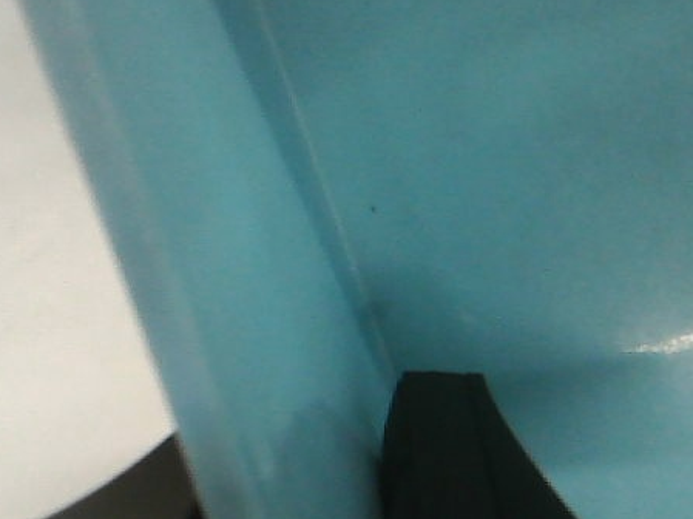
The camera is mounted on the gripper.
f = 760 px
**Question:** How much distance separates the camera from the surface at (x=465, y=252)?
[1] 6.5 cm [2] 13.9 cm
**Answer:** 2

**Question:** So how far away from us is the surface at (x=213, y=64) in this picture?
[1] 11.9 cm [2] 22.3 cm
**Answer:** 1

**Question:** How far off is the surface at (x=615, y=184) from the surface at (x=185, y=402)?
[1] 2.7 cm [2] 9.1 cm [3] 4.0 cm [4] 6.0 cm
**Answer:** 2

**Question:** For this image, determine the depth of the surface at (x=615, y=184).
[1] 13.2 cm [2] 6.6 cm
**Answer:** 1

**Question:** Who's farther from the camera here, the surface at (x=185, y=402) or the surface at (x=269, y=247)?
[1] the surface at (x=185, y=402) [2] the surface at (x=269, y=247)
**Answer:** 2

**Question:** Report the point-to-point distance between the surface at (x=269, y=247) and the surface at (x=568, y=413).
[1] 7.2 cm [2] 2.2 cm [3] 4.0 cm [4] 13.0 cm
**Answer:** 1

